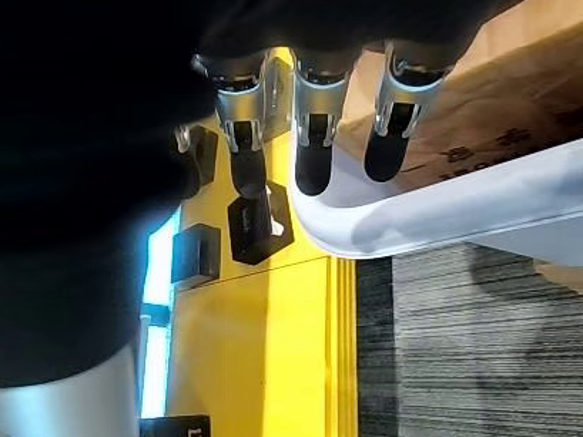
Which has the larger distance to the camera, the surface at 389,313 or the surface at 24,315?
the surface at 389,313
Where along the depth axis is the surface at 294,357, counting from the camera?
22.2 inches
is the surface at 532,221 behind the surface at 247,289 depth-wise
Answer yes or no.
no
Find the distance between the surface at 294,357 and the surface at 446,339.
8.8 inches
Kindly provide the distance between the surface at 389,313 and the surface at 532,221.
20.8 inches
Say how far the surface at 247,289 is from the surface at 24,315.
24.1 inches
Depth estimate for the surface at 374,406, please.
25.9 inches
